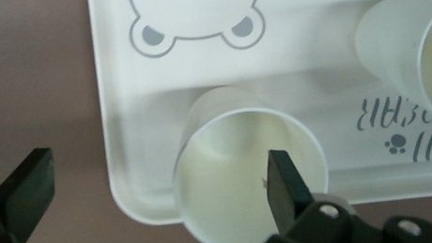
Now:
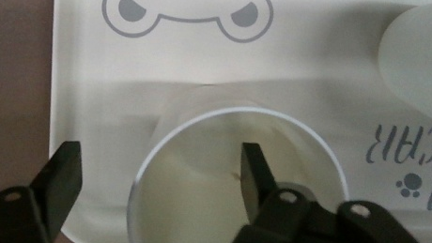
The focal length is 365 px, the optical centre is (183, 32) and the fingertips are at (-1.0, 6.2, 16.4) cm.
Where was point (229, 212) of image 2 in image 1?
[252, 187]
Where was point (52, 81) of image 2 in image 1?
[100, 98]
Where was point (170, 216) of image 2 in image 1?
[204, 190]
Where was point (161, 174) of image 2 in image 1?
[193, 160]
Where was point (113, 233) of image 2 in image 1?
[164, 209]
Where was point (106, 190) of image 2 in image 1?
[153, 178]
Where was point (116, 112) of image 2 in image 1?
[152, 116]
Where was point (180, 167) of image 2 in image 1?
[208, 154]
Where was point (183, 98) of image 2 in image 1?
[203, 101]
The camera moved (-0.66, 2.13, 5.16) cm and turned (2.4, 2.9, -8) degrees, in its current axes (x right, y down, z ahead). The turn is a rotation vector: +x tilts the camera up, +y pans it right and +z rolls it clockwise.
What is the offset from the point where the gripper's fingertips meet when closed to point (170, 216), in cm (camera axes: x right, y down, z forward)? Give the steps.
Same point in image 1: (204, 190)
Lens distortion: small
Without the rotation = (204, 190) rotated by (-2.4, -2.9, 8) degrees = (162, 209)
Disparity in x = 162 - 170 = -8 px, too small to triangulate
Estimated depth ~ 15.4 cm
Right of the camera = (x - centre x) * depth / focal length = (170 - 183) * 15.4 / 365 = -0.5 cm
Down from the camera = (y - centre y) * depth / focal length = (216 - 32) * 15.4 / 365 = 7.8 cm
From the fingertips = (right, down, depth) - fingertips = (-0.5, 7.8, 15.4) - (-1.0, 6.2, 16.4) = (0.5, 1.6, -1.0) cm
Is that point where the fingertips would close? maybe
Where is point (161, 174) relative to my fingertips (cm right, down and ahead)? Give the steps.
Same point in image 1: (193, 160)
Lens distortion: small
Without the rotation = (193, 160) rotated by (-2.4, -2.9, 8) degrees = (155, 176)
Disparity in x = 155 - 161 = -6 px, too small to triangulate
Estimated depth ~ 17.4 cm
Right of the camera = (x - centre x) * depth / focal length = (161 - 183) * 17.4 / 365 = -1.0 cm
Down from the camera = (y - centre y) * depth / focal length = (174 - 32) * 17.4 / 365 = 6.8 cm
From the fingertips = (right, down, depth) - fingertips = (-1.0, 6.8, 17.4) - (-1.0, 6.2, 16.4) = (0.0, 0.6, 1.0) cm
Is that point where the fingertips would close? maybe
